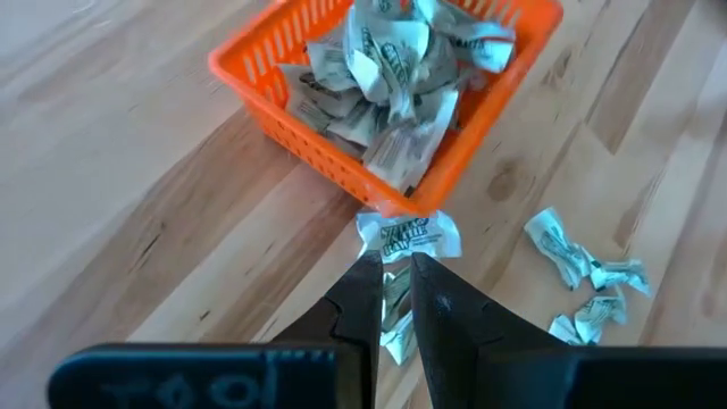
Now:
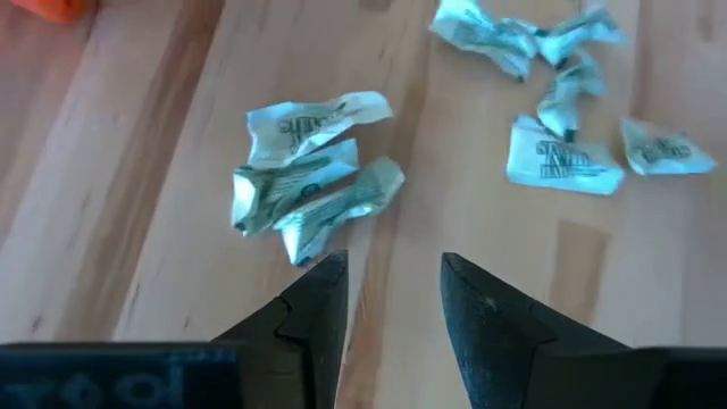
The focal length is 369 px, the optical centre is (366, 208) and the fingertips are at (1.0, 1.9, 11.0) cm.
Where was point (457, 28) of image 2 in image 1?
[542, 236]
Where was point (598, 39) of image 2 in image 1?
[631, 285]
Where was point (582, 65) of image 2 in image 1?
[616, 298]
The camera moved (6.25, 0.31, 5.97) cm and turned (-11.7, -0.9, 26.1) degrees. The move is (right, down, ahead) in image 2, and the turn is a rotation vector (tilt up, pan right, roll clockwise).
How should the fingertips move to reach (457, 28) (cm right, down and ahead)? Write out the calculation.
In image 1: (542, 236)
Lens distortion: small
With the camera's turn undone = (542, 236) rotated by (11.7, 0.9, -26.1) degrees = (531, 78)
Disparity in x = 531 − 457 = 74 px
Pixels from centre = 531 − 366 = 165 px
Depth = (focal length × move right − pixels from centre × move ahead) / disparity = (369 × 6.25 − 165 × 5.97) / 74 = (2306.25 − 985.05) / 74 = 1321.2 / 74 = 17.9 cm
Right of the camera = (x − centre x) × depth / focal length = (457 − 366) × 17.9 / 369 = 4.4 cm
Down from the camera = (y − centre y) × depth / focal length = (28 − 208) × 17.9 / 369 = -8.7 cm
Offset = (right, down, depth) − fingertips = (4.4, -8.7, 17.9) − (1.0, 1.9, 11.0) = (3.4, -10.6, 6.9) cm
Would the fingertips close on that exact spot? no
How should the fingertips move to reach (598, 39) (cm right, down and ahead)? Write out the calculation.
In image 1: (631, 285)
Lens distortion: small
With the camera's turn undone = (631, 285) rotated by (11.7, 0.9, -26.1) degrees = (633, 84)
Disparity in y = 84 − 39 = 45 px
Pixels from centre = 84 − 208 = -124 px
Depth = (focal length × move down − pixels from centre × move ahead) / disparity = (369 × 0.31 − (-124) × 5.97) / 45 = (114.39 − (-740.28)) / 45 = 854.67 / 45 = 19.0 cm
Right of the camera ≈ 12.1 cm
Down from the camera ≈ -8.8 cm
Offset = (right, down, depth) − fingertips = (12.1, -8.8, 19.0) − (1.0, 1.9, 11.0) = (11.1, -10.7, 8.0) cm
Would the fingertips close on that exact spot? no
